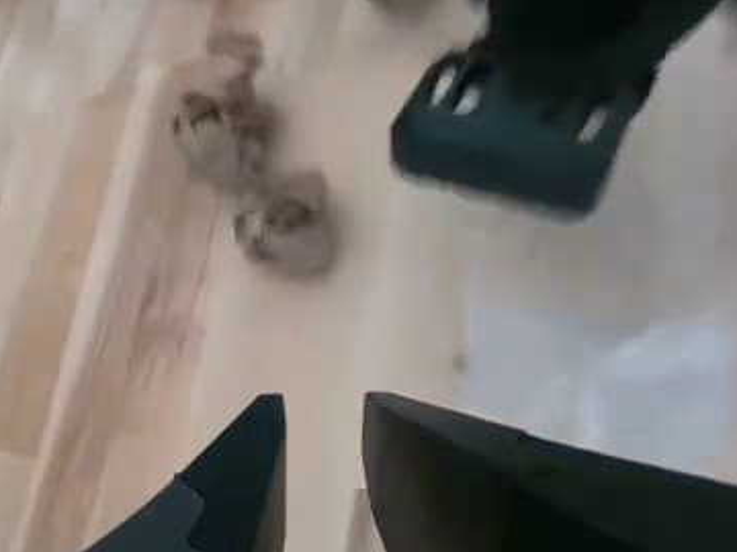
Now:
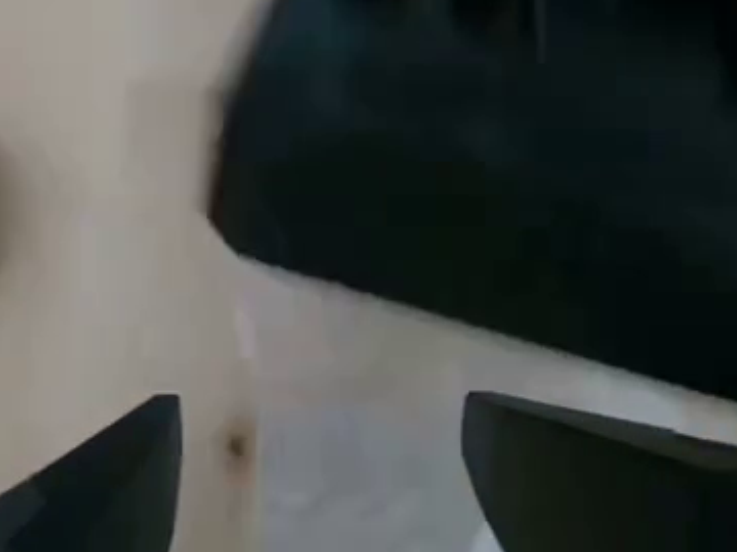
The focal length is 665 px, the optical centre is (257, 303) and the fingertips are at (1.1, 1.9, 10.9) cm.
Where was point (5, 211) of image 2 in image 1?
[343, 235]
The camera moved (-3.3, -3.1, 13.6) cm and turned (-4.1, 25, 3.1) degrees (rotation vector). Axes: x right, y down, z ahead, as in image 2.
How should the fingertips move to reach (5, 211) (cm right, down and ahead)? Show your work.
Same point in image 1: (343, 235)
Lens distortion: small, but the parallax is too slight for a reliable depth
Depth ≈ 18.1 cm
Right of the camera = (x − centre x) × depth ÷ focal length = (5 − 257) × 18.1 ÷ 665 = -6.9 cm
Down from the camera = (y − centre y) × depth ÷ focal length = (211 − 303) × 18.1 ÷ 665 = -2.5 cm
Offset = (right, down, depth) − fingertips = (-6.9, -2.5, 18.1) − (1.1, 1.9, 10.9) = (-8.0, -4.4, 7.2) cm
If I closed now, would that point be between the fingertips? no
